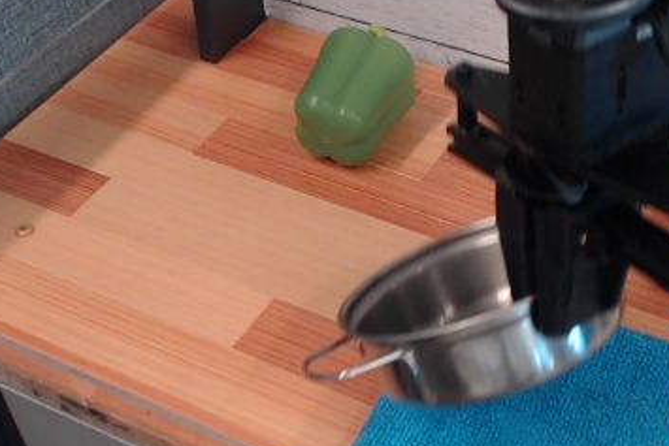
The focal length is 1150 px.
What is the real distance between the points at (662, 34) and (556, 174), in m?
0.052
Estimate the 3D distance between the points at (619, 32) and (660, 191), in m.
0.041
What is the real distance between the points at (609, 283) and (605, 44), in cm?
8.5
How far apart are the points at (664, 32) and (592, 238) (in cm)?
5.7
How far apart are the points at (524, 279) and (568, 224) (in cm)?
3.8
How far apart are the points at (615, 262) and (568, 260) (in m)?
0.028
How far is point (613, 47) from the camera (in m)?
0.287
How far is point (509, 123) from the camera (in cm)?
31.8
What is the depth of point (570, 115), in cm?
29.4
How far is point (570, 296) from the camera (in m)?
0.325
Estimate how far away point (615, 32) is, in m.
0.285
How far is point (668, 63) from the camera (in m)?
0.304
